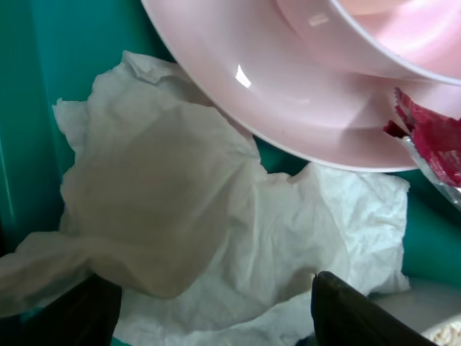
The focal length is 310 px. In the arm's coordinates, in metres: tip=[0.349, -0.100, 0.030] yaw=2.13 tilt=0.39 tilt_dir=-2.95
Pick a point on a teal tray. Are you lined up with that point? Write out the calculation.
Teal tray: pixel (45, 43)
Spot straight below the gripper: (214, 284)
Error right in the image ≈ -0.058 m
Error up in the image ≈ 0.079 m
Image right, in the arm's axes = (cos(yaw), sin(yaw)) = (cos(2.13), sin(2.13)) = (-0.531, 0.848)
Image up, in the arm's axes = (-sin(yaw), cos(yaw)) = (-0.848, -0.531)
Move = error right × image right + error up × image up = -0.058 × (-0.531, 0.848) + 0.079 × (-0.848, -0.531) = (-0.036, -0.091) m
New position = tip + move = (0.349, -0.100) + (-0.036, -0.091) = (0.313, -0.191) m
Distance to move = √((-0.036)² + (-0.091)²) = 0.098 m
Lined up (within 0.02 m)? 0.098 ≥ 0.02, so no
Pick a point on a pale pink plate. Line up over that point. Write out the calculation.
Pale pink plate: pixel (316, 110)
Spot straight below the gripper: (214, 284)
Error right in the image ≈ 0.044 m
Error up in the image ≈ 0.056 m
Image right, in the arm's axes = (cos(yaw), sin(yaw)) = (cos(2.13), sin(2.13)) = (-0.531, 0.848)
Image up, in the arm's axes = (-sin(yaw), cos(yaw)) = (-0.848, -0.531)
Move = error right × image right + error up × image up = 0.044 × (-0.531, 0.848) + 0.056 × (-0.848, -0.531) = (-0.071, 0.008) m
New position = tip + move = (0.349, -0.100) + (-0.071, 0.008) = (0.278, -0.092) m
Distance to move = √((-0.071)² + 0.008²) = 0.071 m
Lined up to begin with (within 0.02 m)? 0.071 ≥ 0.02, so no
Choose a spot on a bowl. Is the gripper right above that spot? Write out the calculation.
Bowl: pixel (448, 42)
Spot straight below the gripper: (214, 284)
Error right in the image ≈ 0.099 m
Error up in the image ≈ 0.084 m
Image right, in the arm's axes = (cos(yaw), sin(yaw)) = (cos(2.13), sin(2.13)) = (-0.531, 0.848)
Image up, in the arm's axes = (-sin(yaw), cos(yaw)) = (-0.848, -0.531)
Move = error right × image right + error up × image up = 0.099 × (-0.531, 0.848) + 0.084 × (-0.848, -0.531) = (-0.124, 0.039) m
New position = tip + move = (0.349, -0.100) + (-0.124, 0.039) = (0.225, -0.061) m
Distance to move = √((-0.124)² + 0.039²) = 0.130 m
Lined up (within 0.02 m)? 0.130 ≥ 0.02, so no
